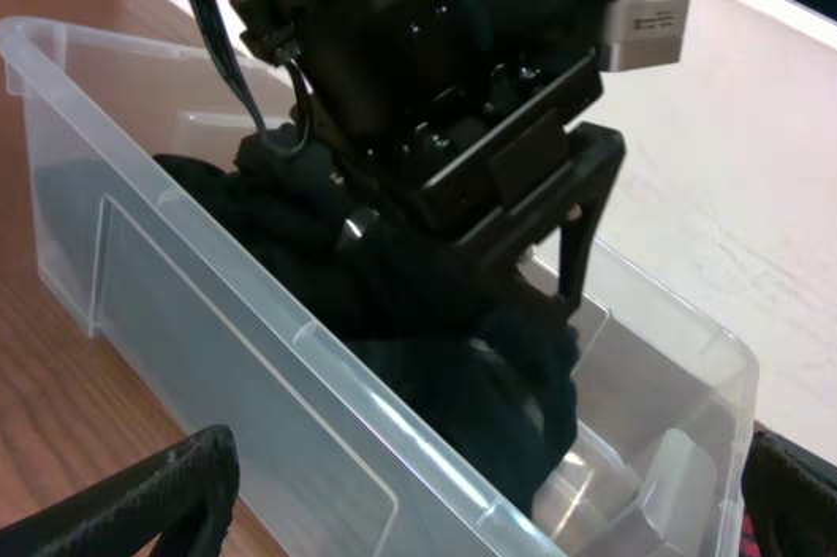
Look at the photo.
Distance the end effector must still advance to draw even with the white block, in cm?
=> 11.4 cm more.
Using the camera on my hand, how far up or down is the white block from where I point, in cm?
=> A correction of 7.6 cm up.
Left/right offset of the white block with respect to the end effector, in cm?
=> From here, 5.0 cm to the right.
